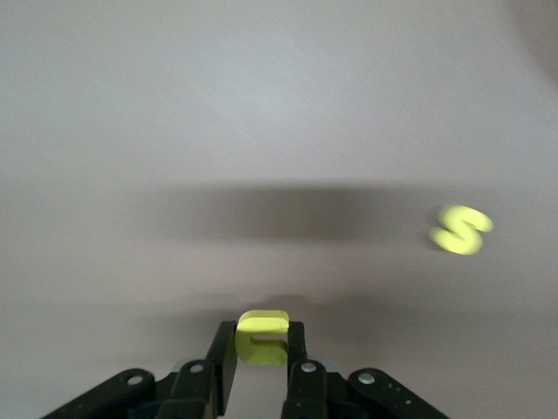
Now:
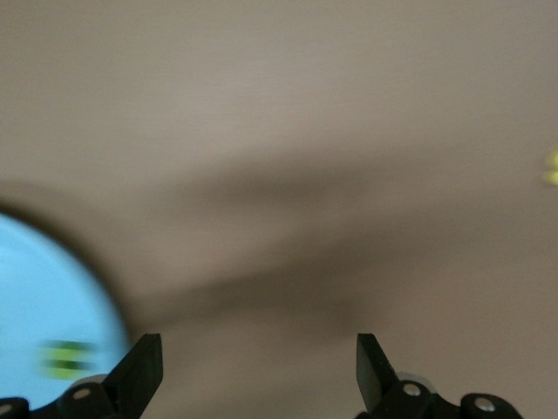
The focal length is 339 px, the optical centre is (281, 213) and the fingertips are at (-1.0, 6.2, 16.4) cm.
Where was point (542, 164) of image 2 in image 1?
[433, 217]
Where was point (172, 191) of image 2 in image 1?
out of view
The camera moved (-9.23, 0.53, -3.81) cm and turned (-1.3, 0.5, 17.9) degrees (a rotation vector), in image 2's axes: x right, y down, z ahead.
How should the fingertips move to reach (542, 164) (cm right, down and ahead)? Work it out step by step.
Match in image 1: (433, 217)
Lens distortion: small
Without the rotation = (433, 217) rotated by (1.3, -0.5, -17.9) degrees = (422, 163)
Disparity in x = 422 − 542 = -120 px
Pixels from centre = 422 − 281 = 141 px
Depth = (focal length × move right − pixels from centre × move ahead) ÷ disparity = (339 × (-9.23) − 141 × (-3.81)) ÷ (-120) = (-3128.97 − (-537.21)) ÷ (-120) = -2591.76 ÷ (-120) = 21.6 cm
Right of the camera ≈ 16.8 cm
Down from the camera ≈ -3.2 cm
From the fingertips = (right, down, depth) − fingertips = (16.8, -3.2, 21.6) − (-1.0, 6.2, 16.4) = (17.8, -9.4, 5.2) cm
Between the fingers? no
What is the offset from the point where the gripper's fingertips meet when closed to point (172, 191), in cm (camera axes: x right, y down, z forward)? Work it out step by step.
Match in image 1: out of view, so can't triangulate
Estimated depth ≈ 20.8 cm
Right of the camera = (x − centre x) × depth ÷ focal length = (172 − 281) × 20.8 ÷ 339 = -6.7 cm
Down from the camera = (y − centre y) × depth ÷ focal length = (191 − 213) × 20.8 ÷ 339 = -1.3 cm
From the fingertips = (right, down, depth) − fingertips = (-6.7, -1.3, 20.8) − (-1.0, 6.2, 16.4) = (-5.7, -7.5, 4.4) cm
Between the fingers? no
